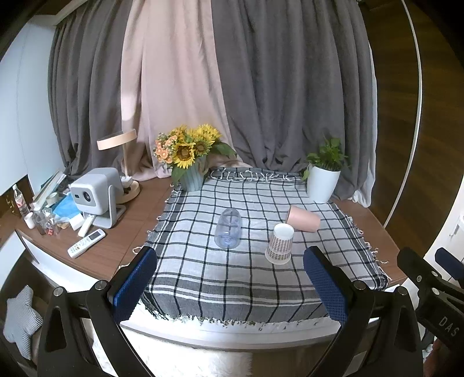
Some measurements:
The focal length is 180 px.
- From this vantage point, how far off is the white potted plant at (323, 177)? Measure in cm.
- That's 62.2 cm.
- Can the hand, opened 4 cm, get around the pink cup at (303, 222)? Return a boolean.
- False
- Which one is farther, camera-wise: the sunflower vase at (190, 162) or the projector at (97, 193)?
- the sunflower vase
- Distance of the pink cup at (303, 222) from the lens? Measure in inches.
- I'd say 20.2 in.
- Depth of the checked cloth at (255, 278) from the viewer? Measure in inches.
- Maybe 15.6 in.
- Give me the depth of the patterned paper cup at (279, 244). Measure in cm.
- I'd say 40.8 cm.
